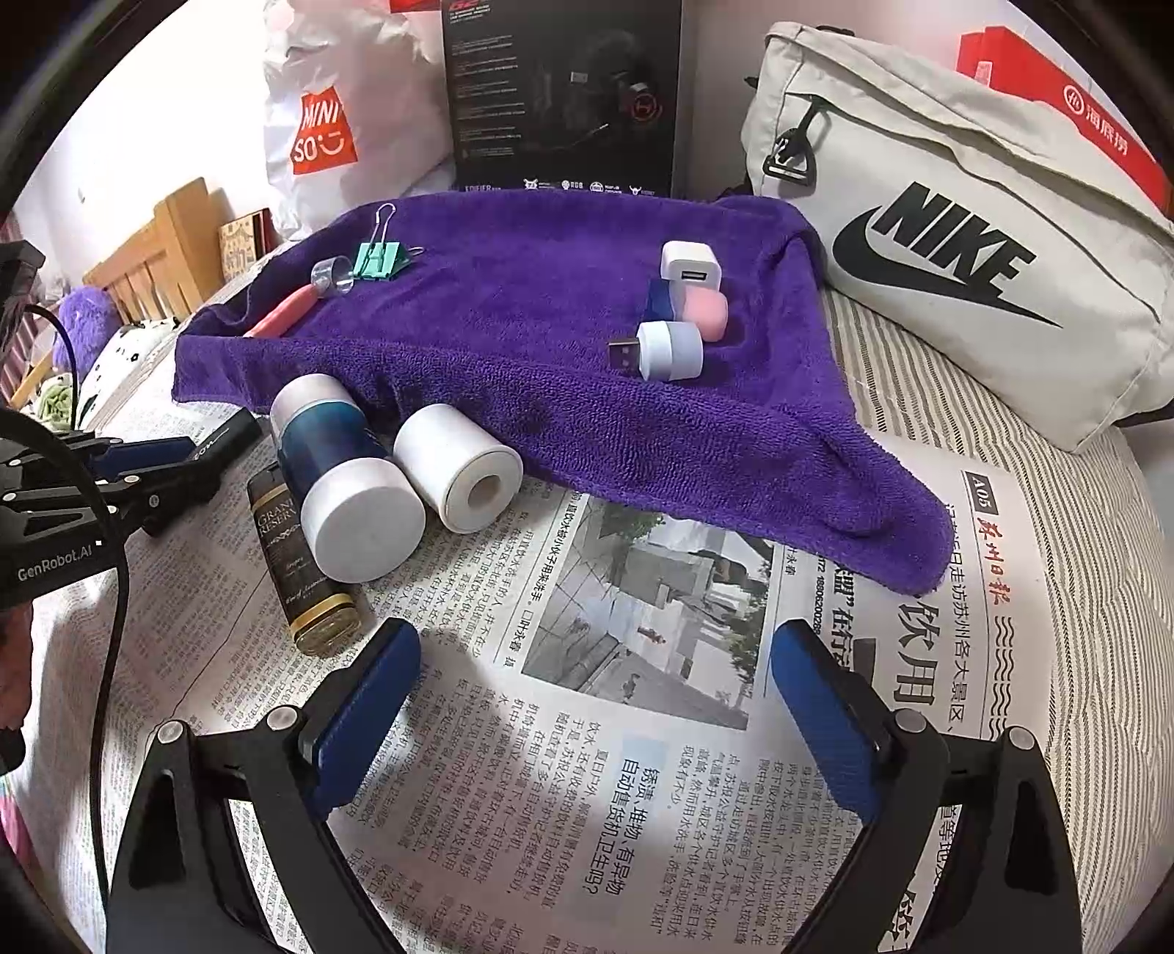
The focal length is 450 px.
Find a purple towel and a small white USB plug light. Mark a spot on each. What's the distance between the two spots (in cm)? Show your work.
Purple towel: pixel (507, 312), depth ≈ 20.9 cm
Small white USB plug light: pixel (666, 349), depth ≈ 15.6 cm
Gap across the image ≈ 8.0 cm
Depth gap = 20.9 − 15.6 = 5.3 cm
Total distance = √(gap across the image² + depth gap²) = √(8.0² + 5.3²) = 9.6 cm
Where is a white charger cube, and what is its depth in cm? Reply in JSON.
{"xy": [690, 263], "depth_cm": 19.4}
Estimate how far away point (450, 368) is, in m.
0.129
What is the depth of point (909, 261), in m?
0.185
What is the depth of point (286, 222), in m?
0.345
